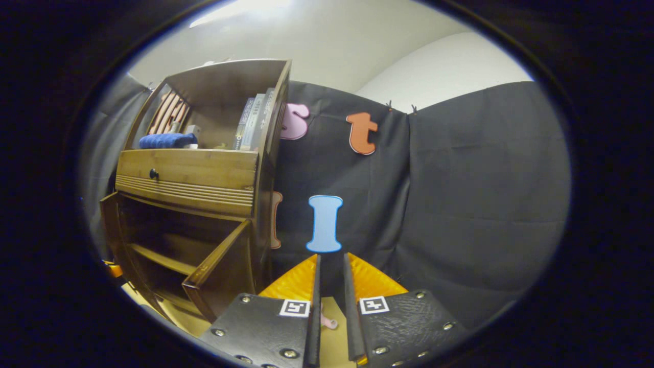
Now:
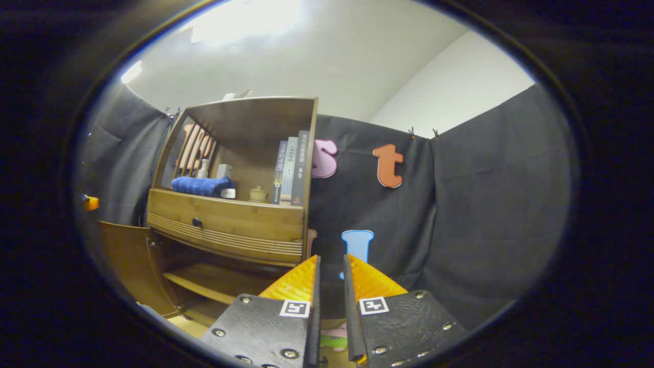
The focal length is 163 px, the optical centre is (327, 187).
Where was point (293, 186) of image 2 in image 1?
[253, 136]
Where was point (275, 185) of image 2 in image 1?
[237, 137]
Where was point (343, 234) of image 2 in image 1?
[310, 199]
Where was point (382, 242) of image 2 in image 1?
[352, 211]
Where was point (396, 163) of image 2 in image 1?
[370, 131]
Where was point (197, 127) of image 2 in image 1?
[173, 93]
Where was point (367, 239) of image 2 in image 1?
[335, 207]
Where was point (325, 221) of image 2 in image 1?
[291, 184]
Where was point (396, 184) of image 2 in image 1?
[369, 151]
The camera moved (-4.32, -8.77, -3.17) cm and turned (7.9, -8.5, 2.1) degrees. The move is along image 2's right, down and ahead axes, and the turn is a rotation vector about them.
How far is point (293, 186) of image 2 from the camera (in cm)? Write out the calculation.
In image 1: (253, 136)
Lens distortion: too large to triangulate
Depth by eye ≈ 47.7 cm
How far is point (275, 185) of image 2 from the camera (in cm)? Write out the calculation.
In image 1: (237, 137)
Lens distortion: too large to triangulate
Depth by eye ≈ 50.3 cm
